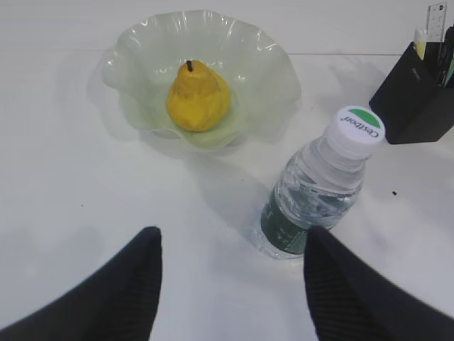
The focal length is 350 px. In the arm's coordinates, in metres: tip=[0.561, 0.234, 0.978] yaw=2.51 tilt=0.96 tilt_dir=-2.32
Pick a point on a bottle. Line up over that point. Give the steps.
Bottle: pixel (319, 185)
Going straight down, the gripper lands at: (186, 338)
Error right in the image ≈ 0.074 m
Error up in the image ≈ 0.083 m
Image right, in the arm's axes = (cos(yaw), sin(yaw)) = (cos(2.51), sin(2.51)) = (-0.807, 0.590)
Image up, in the arm's axes = (-sin(yaw), cos(yaw)) = (-0.590, -0.807)
Move = error right · image right + error up · image up = 0.074 · (-0.807, 0.590) + 0.083 · (-0.590, -0.807) = (-0.109, -0.023) m
New position = tip + move = (0.561, 0.234) + (-0.109, -0.023) = (0.452, 0.211) m
Length of the move = √((-0.109)² + (-0.023)²) = 0.111 m
Already lined up (within 0.02 m)? 0.111 ≥ 0.02, so no
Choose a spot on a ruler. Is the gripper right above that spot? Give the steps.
Ruler: pixel (434, 15)
Going straight down, the gripper lands at: (186, 338)
Error right in the image ≈ 0.240 m
Error up in the image ≈ 0.313 m
Image right, in the arm's axes = (cos(yaw), sin(yaw)) = (cos(2.51), sin(2.51)) = (-0.807, 0.590)
Image up, in the arm's axes = (-sin(yaw), cos(yaw)) = (-0.590, -0.807)
Move = error right · image right + error up · image up = 0.240 · (-0.807, 0.590) + 0.313 · (-0.590, -0.807) = (-0.378, -0.111) m
New position = tip + move = (0.561, 0.234) + (-0.378, -0.111) = (0.183, 0.123) m
Length of the move = √((-0.378)² + (-0.111)²) = 0.394 m
Lined up (within 0.02 m)? 0.394 ≥ 0.02, so no
